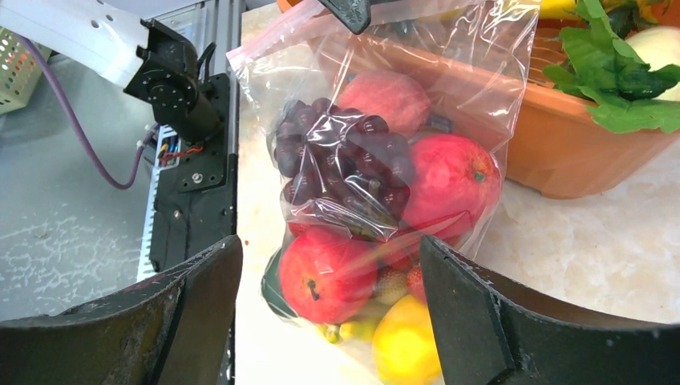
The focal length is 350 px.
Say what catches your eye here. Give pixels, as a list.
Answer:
- zipper (276,36)

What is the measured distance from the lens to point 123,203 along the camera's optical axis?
1.592ft

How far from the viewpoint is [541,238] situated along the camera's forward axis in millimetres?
338

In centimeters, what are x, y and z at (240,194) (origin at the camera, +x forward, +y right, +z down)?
(44.8, -12.8, 0.0)

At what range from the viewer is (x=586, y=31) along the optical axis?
203 mm

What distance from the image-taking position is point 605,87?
0.215 metres

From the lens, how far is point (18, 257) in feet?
1.597

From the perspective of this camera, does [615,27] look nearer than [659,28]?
No

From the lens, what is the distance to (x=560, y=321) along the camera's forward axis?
63 mm

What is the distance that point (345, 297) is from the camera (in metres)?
0.228

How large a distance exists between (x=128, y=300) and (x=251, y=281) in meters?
0.328

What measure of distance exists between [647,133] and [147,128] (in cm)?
59.2

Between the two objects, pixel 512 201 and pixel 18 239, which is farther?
pixel 18 239

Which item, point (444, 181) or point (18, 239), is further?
point (18, 239)

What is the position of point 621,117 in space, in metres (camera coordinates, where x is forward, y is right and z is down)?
(0.184, 0.151, -0.041)

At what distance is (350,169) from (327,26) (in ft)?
0.362

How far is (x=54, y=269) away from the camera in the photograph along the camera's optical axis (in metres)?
0.462
